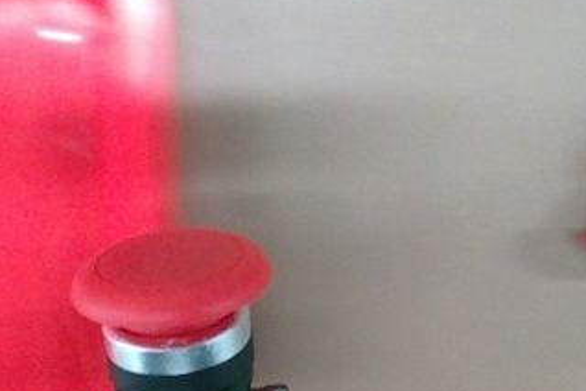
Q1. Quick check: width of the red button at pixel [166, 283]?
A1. 4 centimeters.

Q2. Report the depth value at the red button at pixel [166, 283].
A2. 14 centimeters.

